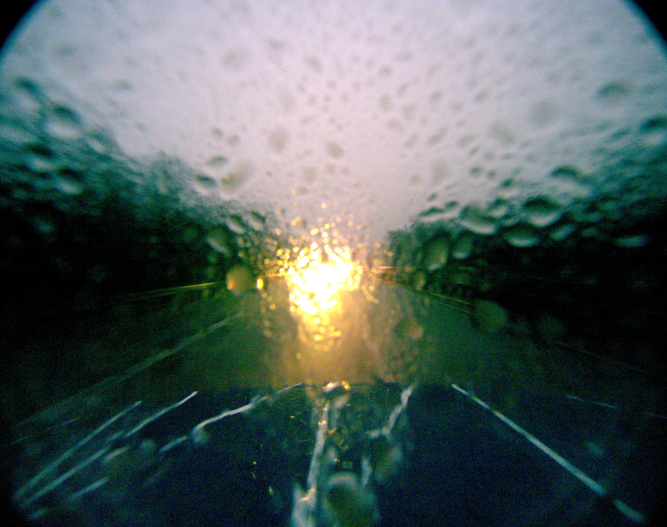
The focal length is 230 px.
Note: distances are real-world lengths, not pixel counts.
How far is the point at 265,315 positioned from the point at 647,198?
39603 mm

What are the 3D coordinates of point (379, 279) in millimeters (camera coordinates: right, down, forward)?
(4837, 1497, 25432)

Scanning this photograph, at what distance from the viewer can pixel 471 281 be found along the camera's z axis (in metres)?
11.4

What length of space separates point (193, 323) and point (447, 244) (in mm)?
75579

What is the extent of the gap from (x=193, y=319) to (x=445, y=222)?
81902 mm

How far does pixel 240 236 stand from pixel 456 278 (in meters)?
51.3

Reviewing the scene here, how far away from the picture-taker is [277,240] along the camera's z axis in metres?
67.8

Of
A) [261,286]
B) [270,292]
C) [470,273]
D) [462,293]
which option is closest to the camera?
[470,273]

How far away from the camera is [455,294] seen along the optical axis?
10.4 metres

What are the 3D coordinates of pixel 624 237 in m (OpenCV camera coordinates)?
(31.21, -3.12, 25.22)

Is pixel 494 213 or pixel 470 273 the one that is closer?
pixel 470 273

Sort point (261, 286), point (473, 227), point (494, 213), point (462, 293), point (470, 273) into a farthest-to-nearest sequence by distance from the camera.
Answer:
point (473, 227) > point (494, 213) > point (261, 286) > point (462, 293) > point (470, 273)

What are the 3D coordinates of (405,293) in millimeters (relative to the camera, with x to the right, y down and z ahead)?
(4074, 1598, 13558)

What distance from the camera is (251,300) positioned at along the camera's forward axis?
12.2 metres

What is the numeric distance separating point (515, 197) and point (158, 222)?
210 feet

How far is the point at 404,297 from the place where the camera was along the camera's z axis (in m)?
11.9

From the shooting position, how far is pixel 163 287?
17.9m

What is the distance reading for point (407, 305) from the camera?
31.7 feet

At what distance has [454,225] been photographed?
77651mm

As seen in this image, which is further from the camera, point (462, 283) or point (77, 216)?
point (77, 216)

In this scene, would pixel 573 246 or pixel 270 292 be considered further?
pixel 573 246

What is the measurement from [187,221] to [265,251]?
34734 millimetres

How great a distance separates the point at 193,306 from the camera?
1083 cm
